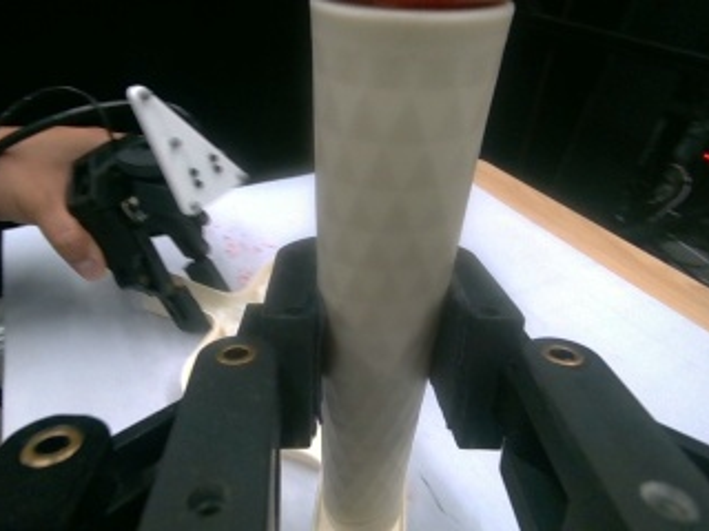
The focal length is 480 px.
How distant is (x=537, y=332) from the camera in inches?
15.04

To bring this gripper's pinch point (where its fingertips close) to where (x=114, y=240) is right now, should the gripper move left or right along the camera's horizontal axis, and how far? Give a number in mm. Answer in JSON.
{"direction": "left", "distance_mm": 147}

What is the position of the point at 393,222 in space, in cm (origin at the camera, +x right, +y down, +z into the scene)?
(0.6, -0.6, 7.1)

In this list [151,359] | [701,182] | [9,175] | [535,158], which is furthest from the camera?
[701,182]

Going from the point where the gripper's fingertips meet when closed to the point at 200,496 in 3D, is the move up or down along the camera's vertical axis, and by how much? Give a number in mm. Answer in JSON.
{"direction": "down", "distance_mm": 17}

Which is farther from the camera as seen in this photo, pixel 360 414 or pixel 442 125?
pixel 360 414

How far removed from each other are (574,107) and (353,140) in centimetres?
146.7

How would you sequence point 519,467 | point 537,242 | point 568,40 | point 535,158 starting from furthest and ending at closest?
point 535,158 → point 568,40 → point 537,242 → point 519,467

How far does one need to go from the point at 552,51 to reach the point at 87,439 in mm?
1479

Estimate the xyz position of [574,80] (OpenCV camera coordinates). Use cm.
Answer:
(58.5, -49.3, 130.5)

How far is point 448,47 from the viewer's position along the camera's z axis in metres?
0.06

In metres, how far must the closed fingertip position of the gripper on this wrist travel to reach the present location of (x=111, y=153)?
0.23

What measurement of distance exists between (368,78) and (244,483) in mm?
49

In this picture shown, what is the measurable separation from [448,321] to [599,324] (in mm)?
364

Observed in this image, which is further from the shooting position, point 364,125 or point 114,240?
point 114,240

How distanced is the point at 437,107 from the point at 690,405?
0.37m

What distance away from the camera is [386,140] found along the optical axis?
6.4 centimetres

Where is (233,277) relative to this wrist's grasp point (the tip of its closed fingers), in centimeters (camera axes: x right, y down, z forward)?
(-10.6, 0.4, 29.2)

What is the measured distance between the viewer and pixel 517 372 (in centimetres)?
7.4

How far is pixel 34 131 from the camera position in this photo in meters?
0.28

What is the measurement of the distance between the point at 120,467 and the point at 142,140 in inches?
9.72

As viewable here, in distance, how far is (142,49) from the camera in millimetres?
944

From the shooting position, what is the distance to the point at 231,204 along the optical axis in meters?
0.50

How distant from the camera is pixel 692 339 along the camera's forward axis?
39.3 centimetres

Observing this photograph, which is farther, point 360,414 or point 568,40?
point 568,40

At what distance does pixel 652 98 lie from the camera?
1.27m

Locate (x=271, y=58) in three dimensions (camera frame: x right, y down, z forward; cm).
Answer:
(-18.7, -46.5, 107.0)
